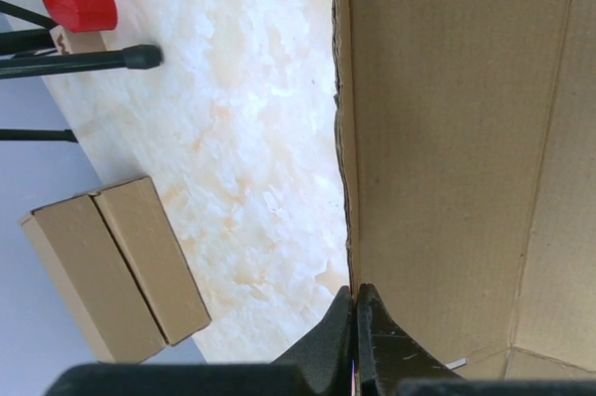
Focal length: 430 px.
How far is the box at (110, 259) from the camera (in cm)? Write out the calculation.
Actual size ≈ 17.9 cm
Edges: (82, 194), (151, 355)
Apparent size = sqrt((151 - 82)^2 + (355 - 194)^2) = 175 px
Distance from the camera = focal length * actual size / apparent size = 430 * 17.9 / 175 = 44.0 cm
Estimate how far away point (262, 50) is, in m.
0.275
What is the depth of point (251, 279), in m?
0.406
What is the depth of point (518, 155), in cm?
18.5
